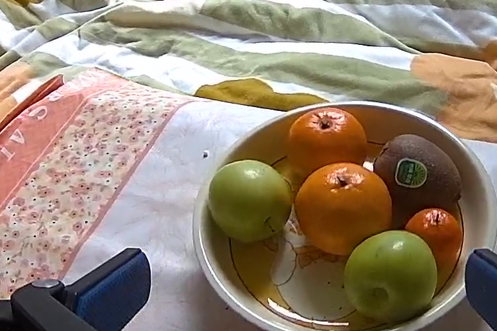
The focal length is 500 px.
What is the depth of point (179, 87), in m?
0.794
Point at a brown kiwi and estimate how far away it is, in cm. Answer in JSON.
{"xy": [419, 176], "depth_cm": 31.2}
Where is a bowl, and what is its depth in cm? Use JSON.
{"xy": [280, 283], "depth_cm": 30.8}
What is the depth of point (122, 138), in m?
0.436
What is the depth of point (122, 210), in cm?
37.3
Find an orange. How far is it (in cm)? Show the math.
Location: (342, 203)
Endpoints: (302, 231), (382, 180)
Apparent size = √((382 - 302)² + (231 - 180)²) = 95 px
True size ≈ 5.9 cm
Distance from the camera = focal length · true size / apparent size = 500 · 5.9 / 95 = 31.1 cm
